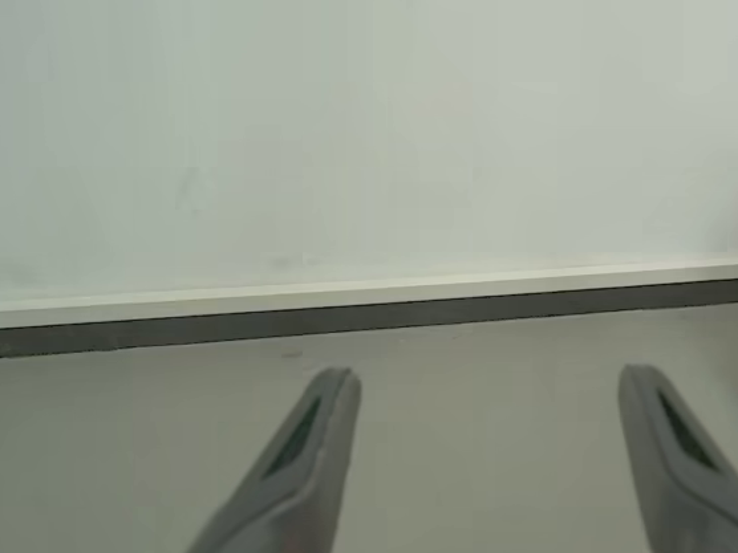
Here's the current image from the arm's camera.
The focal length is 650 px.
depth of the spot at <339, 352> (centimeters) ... 72.5
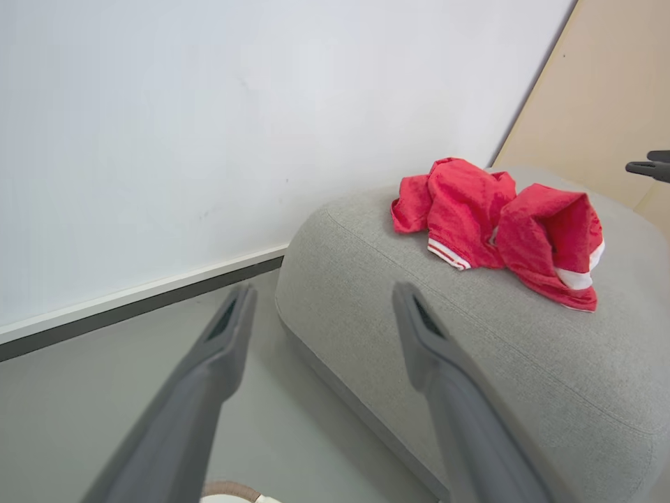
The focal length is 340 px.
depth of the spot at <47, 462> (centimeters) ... 41.0
